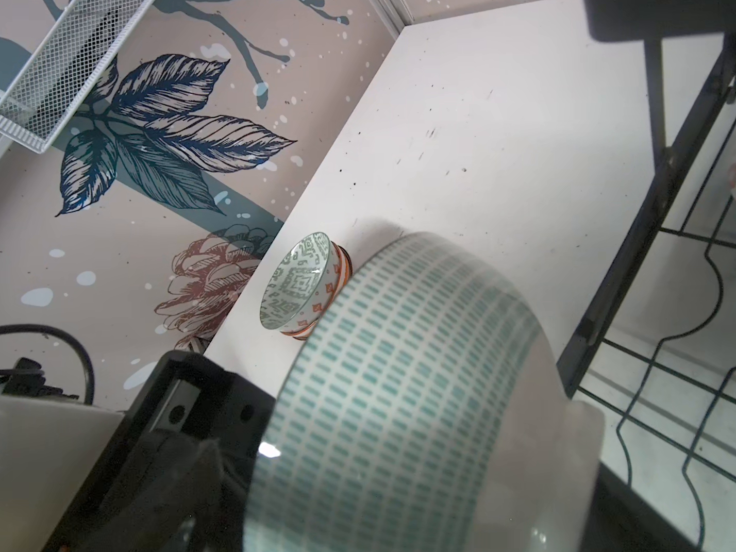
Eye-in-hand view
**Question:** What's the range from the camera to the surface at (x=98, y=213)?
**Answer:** approximately 0.559 meters

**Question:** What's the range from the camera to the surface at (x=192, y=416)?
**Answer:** approximately 0.142 meters

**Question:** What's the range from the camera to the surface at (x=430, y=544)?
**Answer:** approximately 0.068 meters

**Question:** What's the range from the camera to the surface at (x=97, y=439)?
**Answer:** approximately 0.138 meters

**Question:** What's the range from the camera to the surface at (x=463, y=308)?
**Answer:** approximately 0.079 meters

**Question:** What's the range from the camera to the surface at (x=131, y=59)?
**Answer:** approximately 0.513 meters

